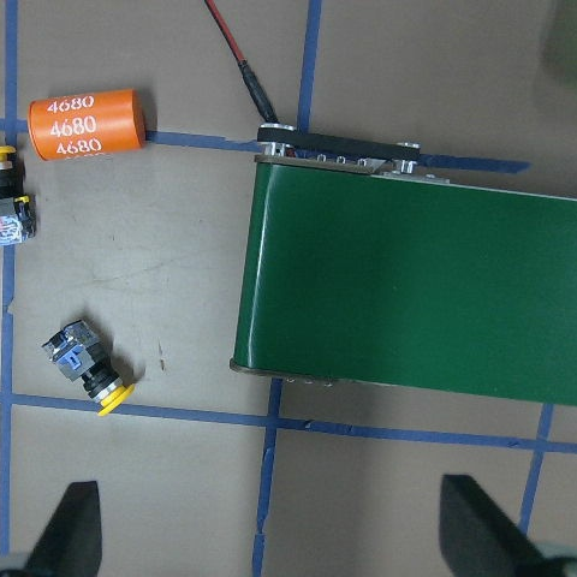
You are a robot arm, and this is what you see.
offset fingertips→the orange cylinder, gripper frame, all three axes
11.1 centimetres left, then 15.2 centimetres up, then 27.2 centimetres forward

